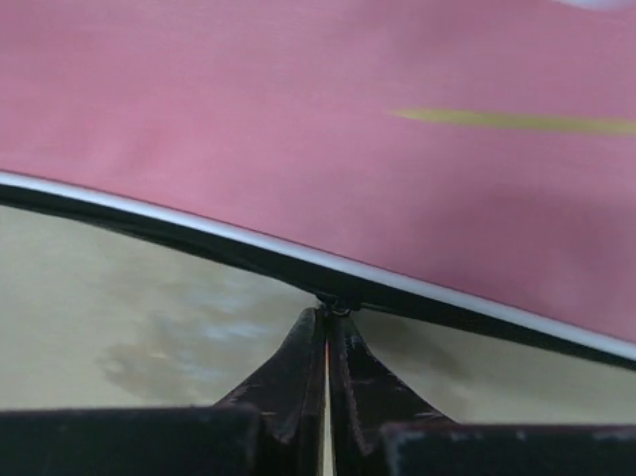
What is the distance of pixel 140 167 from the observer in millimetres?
139

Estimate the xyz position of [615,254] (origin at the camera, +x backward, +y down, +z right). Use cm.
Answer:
(-11.3, 0.4, 6.4)

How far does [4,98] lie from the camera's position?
0.145 m

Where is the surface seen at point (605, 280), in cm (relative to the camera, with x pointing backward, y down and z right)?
(-11.5, 0.9, 6.3)

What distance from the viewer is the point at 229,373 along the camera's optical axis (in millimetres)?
171

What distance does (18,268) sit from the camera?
0.179m

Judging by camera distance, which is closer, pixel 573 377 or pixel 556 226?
pixel 556 226

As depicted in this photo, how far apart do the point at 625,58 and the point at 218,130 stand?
0.089 metres

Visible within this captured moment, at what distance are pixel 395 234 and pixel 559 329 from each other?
0.044 meters

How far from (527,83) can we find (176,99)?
0.081m

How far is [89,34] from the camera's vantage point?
0.439 ft

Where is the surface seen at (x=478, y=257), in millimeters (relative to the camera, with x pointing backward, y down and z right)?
(-121, 5, 37)

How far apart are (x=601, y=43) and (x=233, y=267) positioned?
0.101 metres

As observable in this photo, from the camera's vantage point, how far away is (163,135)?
0.136 metres

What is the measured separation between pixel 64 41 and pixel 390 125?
0.085m

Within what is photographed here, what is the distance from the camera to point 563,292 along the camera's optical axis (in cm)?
11.7

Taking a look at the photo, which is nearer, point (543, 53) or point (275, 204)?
point (543, 53)

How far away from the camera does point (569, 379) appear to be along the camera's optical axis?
5.38 inches

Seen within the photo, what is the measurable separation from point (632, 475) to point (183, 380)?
6.50 inches

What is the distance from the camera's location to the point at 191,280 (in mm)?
158
